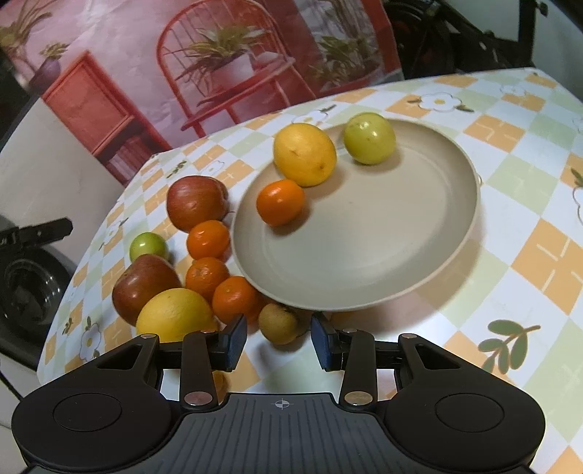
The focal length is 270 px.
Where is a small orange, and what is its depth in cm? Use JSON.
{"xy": [280, 201], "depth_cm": 21.2}
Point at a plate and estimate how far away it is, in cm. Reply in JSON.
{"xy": [377, 231], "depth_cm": 18.6}
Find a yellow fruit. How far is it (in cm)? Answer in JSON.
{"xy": [304, 154], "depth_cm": 20.9}
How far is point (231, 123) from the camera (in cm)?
84.7
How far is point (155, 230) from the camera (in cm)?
35.6
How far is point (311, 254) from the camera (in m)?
0.203
